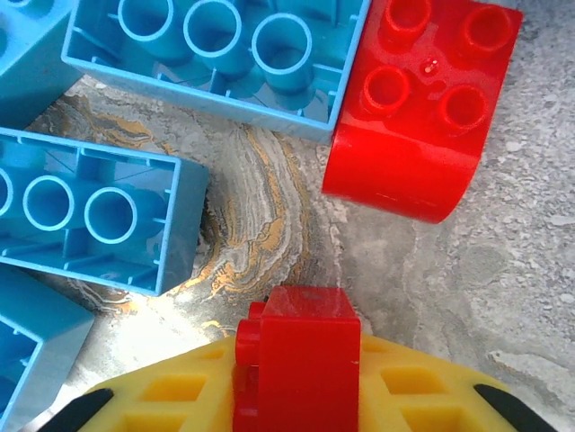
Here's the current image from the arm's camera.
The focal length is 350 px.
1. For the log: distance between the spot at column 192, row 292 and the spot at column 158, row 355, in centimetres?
2.2 cm
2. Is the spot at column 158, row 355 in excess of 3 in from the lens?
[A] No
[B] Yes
[B]
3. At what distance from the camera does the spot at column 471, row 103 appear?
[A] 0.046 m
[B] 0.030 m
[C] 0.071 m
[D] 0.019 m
[C]
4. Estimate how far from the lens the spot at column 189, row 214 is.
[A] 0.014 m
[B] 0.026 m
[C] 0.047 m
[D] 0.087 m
[D]
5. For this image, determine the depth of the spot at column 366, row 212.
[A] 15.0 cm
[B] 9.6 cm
[B]
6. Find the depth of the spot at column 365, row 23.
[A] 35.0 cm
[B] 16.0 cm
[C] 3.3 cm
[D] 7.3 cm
[D]
